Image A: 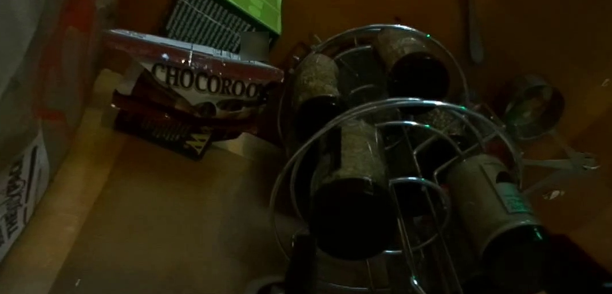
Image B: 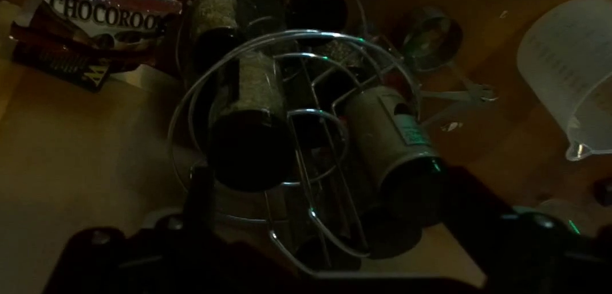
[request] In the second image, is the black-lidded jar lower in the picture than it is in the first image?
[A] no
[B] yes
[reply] [A]
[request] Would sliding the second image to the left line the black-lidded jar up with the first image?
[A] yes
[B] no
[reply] [B]
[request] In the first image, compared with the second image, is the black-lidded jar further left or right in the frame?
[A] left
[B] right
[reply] [B]
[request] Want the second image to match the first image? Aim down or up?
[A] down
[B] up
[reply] [B]
